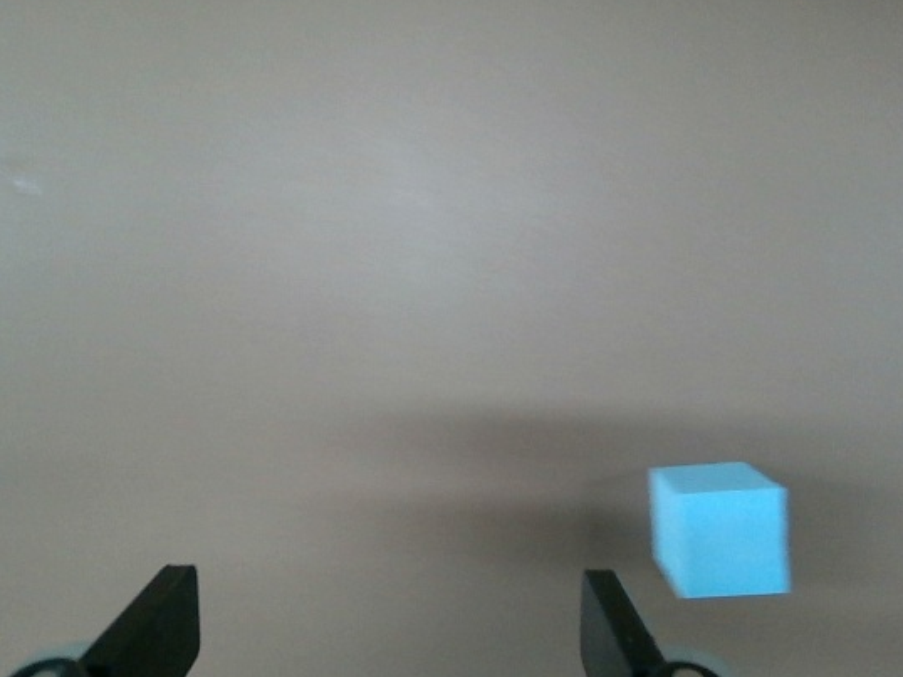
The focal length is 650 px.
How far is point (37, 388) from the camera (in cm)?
46.2
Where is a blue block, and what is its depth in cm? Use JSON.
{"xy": [720, 528], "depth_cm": 36.7}
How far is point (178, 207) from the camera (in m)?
0.441
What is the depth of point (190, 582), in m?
0.146
